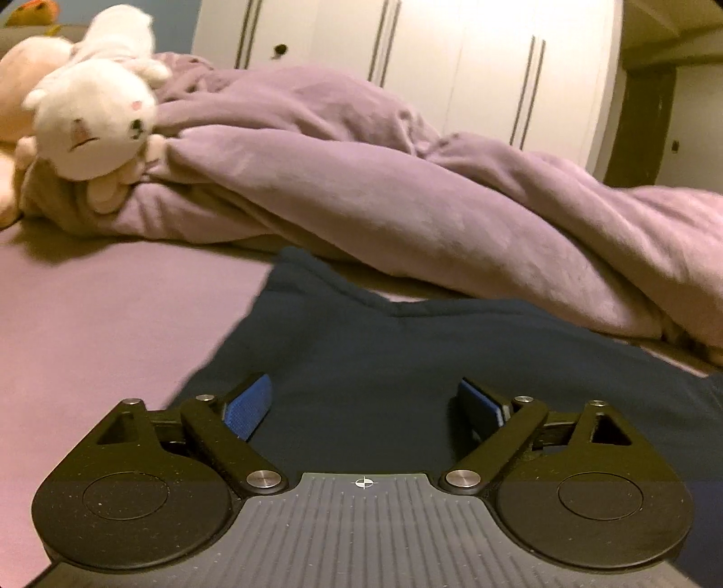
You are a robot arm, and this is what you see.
line length the point at <523, 39> to the bunched purple duvet @ <406, 190>: 170.4 centimeters.
point-to-point distance the purple bed sheet @ <91, 317>–the point at <400, 298>: 28.4 centimeters.
Euclidean distance the point at <224, 44> to the point at <631, 220>: 214.0 centimeters.
the purple bed sheet @ <91, 317> camera distance: 21.4 centimeters.
distance from camera to the bunched purple duvet @ <406, 190>: 30.3 centimeters.
